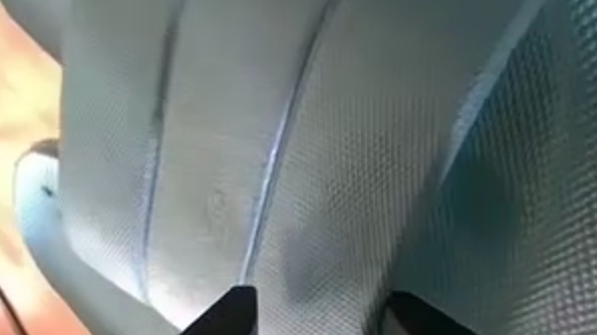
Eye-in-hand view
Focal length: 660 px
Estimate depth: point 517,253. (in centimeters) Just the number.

11.0

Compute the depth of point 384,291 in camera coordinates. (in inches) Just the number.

4.1

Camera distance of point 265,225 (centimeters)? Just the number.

11.7

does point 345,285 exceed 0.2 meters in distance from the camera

nope

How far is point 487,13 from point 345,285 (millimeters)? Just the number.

47

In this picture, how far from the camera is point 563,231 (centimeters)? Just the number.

10.6

